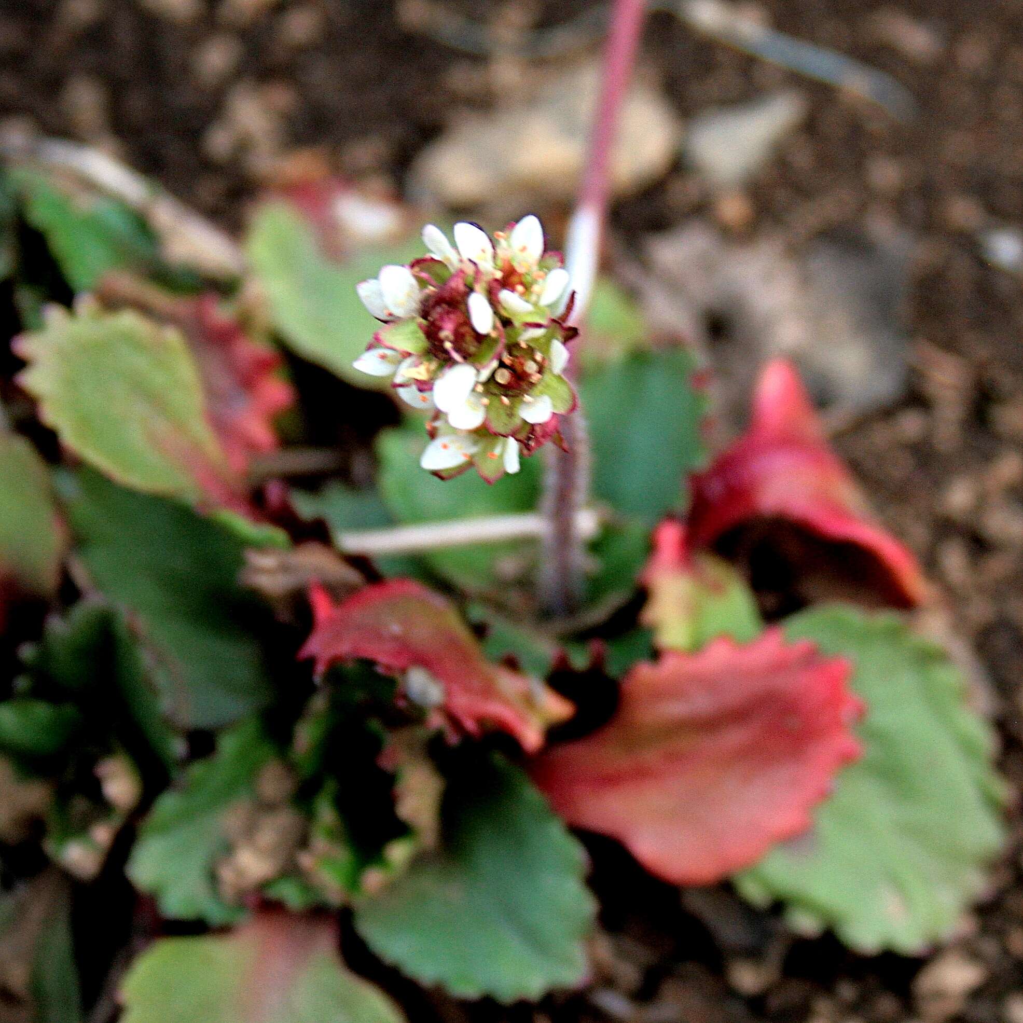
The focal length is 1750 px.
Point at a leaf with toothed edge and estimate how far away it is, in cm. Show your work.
Pixel: (891, 799)
Edge pixels: (873, 952), (907, 627)
Size in the image = √((907 - 873)² + (952 - 627)²) = 327 px
Real size ≈ 2.5 cm
Distance = focal length · real size / size in the image = 1750 · 2.5 / 327 = 13.4 cm
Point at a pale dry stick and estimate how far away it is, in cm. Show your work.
Pixel: (456, 533)
Edge pixels: (335, 545), (599, 521)
Size in the image = √((599 - 335)² + (545 - 521)²) = 265 px
Real size ≈ 2.1 cm
Distance = focal length · real size / size in the image = 1750 · 2.1 / 265 = 13.9 cm
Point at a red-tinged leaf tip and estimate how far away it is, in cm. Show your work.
Pixel: (710, 755)
Edge pixels: (566, 819), (851, 694)
Size in the image = √((851 - 566)² + (819 - 694)²) = 311 px
Real size ≈ 2.3 cm
Distance = focal length · real size / size in the image = 1750 · 2.3 / 311 = 12.9 cm
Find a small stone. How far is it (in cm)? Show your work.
Pixel: (741, 137)
Edge pixels: (693, 166), (805, 100)
Size in the image = √((805 - 693)² + (166 - 100)²) = 130 px
Real size ≈ 1.4 cm
Distance = focal length · real size / size in the image = 1750 · 1.4 / 130 = 18.8 cm
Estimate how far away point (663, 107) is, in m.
0.186
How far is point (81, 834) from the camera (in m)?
0.130
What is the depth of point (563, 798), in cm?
13.2
